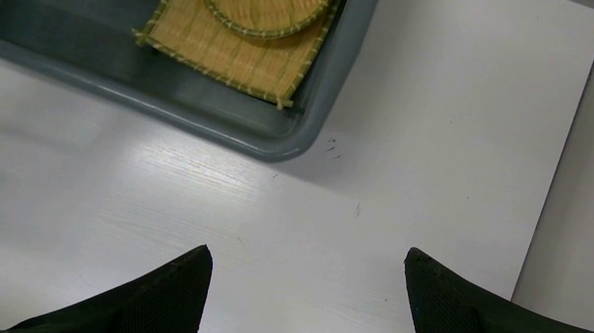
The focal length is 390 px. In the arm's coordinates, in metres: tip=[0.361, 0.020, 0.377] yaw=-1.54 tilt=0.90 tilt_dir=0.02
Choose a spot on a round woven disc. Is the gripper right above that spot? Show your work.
Round woven disc: pixel (267, 6)
Going straight down, the gripper lands at: (316, 227)
Gap right in the picture ≈ -0.062 m
Gap up in the picture ≈ 0.275 m
Picture right, in the arm's axes = (cos(yaw), sin(yaw)) = (cos(-1.54), sin(-1.54)) = (0.031, -1.000)
Picture up, in the arm's axes = (-sin(yaw), cos(yaw)) = (1.000, 0.031)
Move = gap right · picture right + gap up · picture up = -0.062 · (0.031, -1.000) + 0.275 · (1.000, 0.031) = (0.273, 0.071) m
Goal = tip + move = (0.361, 0.020) + (0.273, 0.071) = (0.634, 0.091) m
Length of the move = √(0.273² + 0.071²) = 0.282 m
Lined up (within 0.02 m)? 0.282 ≥ 0.02, so no
